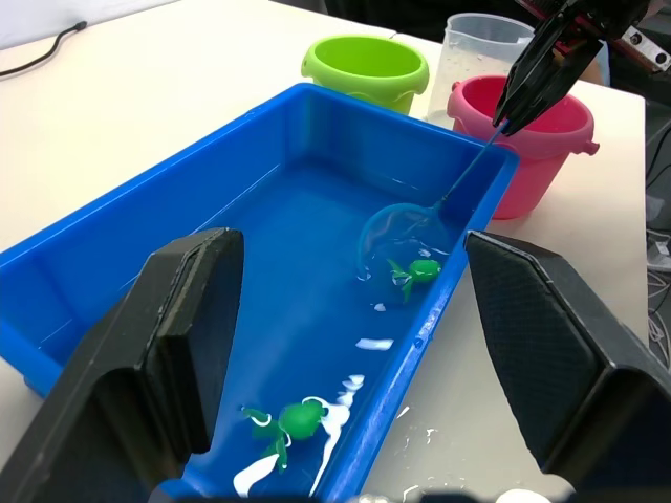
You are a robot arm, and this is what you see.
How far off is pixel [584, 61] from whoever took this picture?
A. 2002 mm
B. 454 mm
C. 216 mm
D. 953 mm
C
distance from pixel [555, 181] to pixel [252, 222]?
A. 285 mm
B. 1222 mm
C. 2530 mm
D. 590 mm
A
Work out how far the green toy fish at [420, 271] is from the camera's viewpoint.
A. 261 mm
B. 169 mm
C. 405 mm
A
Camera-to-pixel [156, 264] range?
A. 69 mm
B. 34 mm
A
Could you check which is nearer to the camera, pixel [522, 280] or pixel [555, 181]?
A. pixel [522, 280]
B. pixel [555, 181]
A
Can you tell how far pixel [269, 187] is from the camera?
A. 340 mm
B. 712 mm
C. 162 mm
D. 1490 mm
A
